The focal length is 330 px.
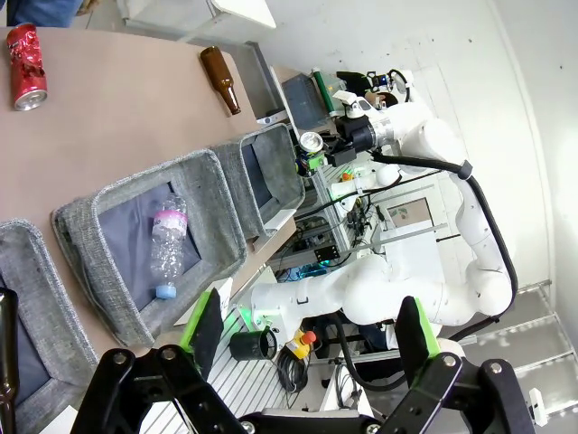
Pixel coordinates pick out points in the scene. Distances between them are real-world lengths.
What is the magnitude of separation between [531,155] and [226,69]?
2.622 meters

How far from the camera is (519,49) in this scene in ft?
6.014

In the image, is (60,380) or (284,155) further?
(284,155)

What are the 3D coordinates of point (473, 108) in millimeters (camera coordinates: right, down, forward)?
(1547, -935, 2220)

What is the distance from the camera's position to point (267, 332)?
2.684ft

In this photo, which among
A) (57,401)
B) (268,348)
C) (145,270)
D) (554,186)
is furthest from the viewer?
(554,186)

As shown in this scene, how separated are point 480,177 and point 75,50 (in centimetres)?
282.4

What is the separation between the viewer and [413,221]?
1951 mm

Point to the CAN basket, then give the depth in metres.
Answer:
[275,173], 0.825 metres

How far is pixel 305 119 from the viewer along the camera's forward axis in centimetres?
145.9

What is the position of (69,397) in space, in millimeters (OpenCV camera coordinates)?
(-238, 193, 275)

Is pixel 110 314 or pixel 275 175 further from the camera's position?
pixel 275 175

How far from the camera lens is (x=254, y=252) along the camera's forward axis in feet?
2.472

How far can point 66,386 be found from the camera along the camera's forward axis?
0.296 metres

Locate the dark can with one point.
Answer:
(312, 141)

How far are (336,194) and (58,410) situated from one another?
1503mm

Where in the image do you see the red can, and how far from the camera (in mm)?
[26, 54], 292 mm

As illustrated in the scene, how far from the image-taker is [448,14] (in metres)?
1.999

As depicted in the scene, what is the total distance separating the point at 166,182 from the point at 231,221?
0.454 feet

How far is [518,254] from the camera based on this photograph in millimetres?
2465
